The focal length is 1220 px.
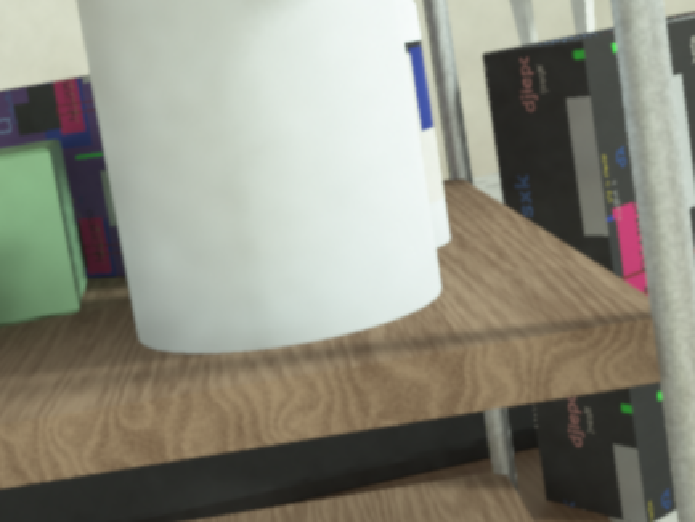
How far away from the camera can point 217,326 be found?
31.6 cm

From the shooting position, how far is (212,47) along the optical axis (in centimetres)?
30.0

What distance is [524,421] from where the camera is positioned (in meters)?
0.690

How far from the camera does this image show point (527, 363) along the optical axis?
0.944ft

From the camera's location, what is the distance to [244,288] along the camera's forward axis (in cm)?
31.2

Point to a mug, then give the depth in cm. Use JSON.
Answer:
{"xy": [259, 134], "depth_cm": 30.4}

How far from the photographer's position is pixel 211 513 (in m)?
0.641

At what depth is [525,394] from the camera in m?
0.289

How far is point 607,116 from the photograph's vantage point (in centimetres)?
53.6
